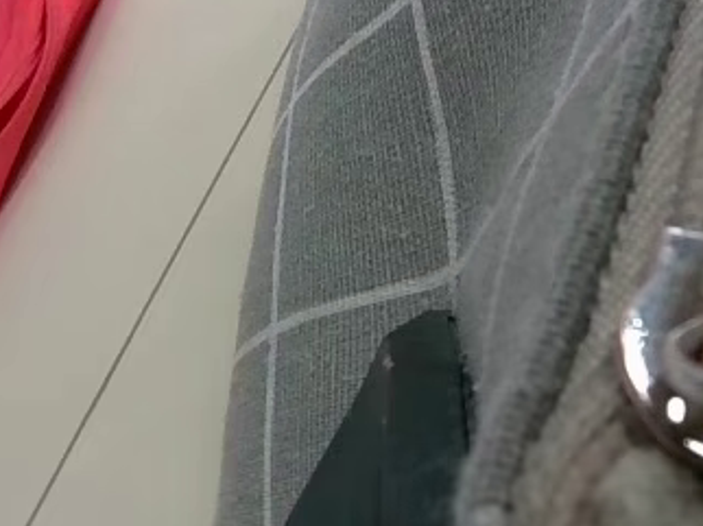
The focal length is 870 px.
At what distance from the camera does the point at column 97, row 389 appear?
Answer: 23.2 centimetres
The point at column 693, row 452 is how far from the camera?
Answer: 5.6 centimetres
What distance separates the point at column 680, row 33 from the point at column 594, row 498?
Answer: 3.6 centimetres
If you measured from the camera, how much farther would the point at column 472, row 136 be than the point at column 680, row 33?
Answer: 4.1 centimetres
Depth of the point at column 525, row 374 from the viewer?
Answer: 6.0 centimetres
What distance separates the point at column 612, row 249 from the camera?
Answer: 6.1 centimetres
What distance separates the point at column 594, row 498 from the camera?
Answer: 5.6 centimetres
